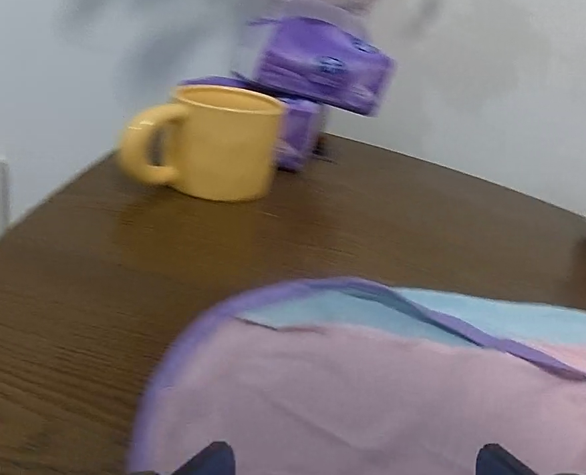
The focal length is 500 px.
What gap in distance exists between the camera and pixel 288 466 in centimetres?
18.9

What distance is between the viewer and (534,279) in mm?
416

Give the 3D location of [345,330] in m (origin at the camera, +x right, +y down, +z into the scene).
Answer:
(0.029, 0.052, 0.276)

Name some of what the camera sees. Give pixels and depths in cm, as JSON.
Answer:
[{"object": "table", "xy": [44, 306], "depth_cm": 25.7}, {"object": "pink garment", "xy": [391, 439], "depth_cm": 21.0}]

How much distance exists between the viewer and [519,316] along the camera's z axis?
33.4 centimetres

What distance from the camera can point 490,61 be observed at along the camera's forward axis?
0.659 meters

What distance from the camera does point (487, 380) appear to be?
25.9 centimetres

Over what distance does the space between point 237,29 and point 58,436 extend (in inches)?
25.55

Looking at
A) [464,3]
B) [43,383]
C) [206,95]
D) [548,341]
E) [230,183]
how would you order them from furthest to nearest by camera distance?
[464,3] → [206,95] → [230,183] → [548,341] → [43,383]

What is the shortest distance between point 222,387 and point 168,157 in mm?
248

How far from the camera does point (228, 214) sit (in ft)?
1.303

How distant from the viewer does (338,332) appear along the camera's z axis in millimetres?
273

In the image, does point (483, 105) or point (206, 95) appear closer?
point (206, 95)

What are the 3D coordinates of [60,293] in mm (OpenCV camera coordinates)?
(-137, 28, 270)

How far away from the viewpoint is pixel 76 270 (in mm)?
293

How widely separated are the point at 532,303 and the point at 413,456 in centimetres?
22.6

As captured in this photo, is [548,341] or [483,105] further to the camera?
[483,105]

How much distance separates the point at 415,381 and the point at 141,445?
144mm
